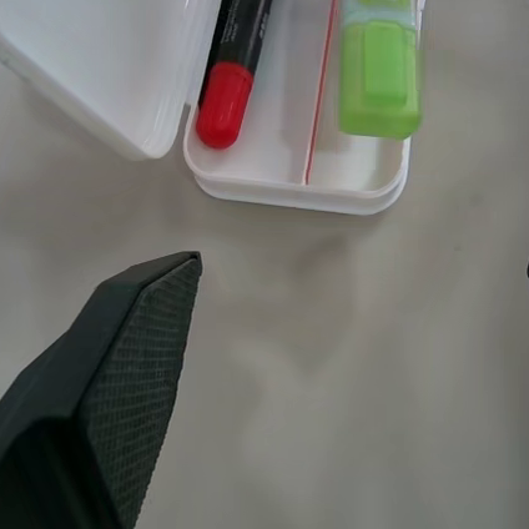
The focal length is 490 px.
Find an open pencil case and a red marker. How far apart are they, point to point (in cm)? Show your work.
Open pencil case: at (297, 185), depth: about 18.3 cm
Red marker: at (242, 29), depth: about 19.2 cm
Difference in the image plane: about 6.6 cm
Depth difference = 19.2 - 18.3 = 0.9 cm
Distance = sqrt(difference in the image plane^2 + depth difference^2) = sqrt(6.6^2 + 0.9^2) = 6.7 cm
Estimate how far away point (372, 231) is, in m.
0.196
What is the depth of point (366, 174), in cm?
19.3
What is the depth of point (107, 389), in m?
0.061
